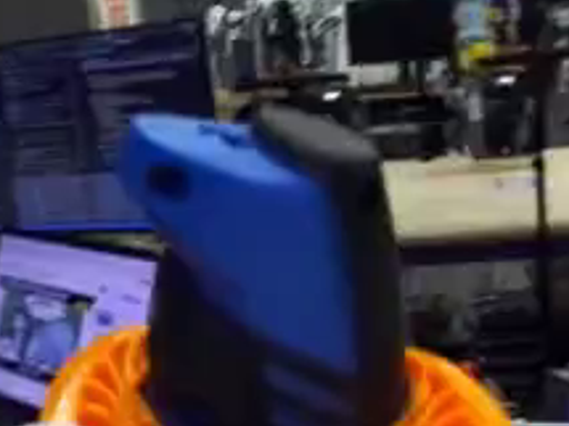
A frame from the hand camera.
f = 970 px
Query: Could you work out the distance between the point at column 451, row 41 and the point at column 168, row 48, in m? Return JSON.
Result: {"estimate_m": 3.25}
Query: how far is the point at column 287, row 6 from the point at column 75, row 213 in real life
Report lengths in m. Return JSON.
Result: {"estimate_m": 3.43}
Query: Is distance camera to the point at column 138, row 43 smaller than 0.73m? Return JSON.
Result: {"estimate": false}
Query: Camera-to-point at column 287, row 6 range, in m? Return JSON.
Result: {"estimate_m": 4.99}
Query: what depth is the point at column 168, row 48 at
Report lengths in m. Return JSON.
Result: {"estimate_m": 1.61}
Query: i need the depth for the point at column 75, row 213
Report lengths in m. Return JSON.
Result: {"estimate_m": 1.75}
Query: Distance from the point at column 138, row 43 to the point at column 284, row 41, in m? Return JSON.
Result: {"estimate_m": 3.36}
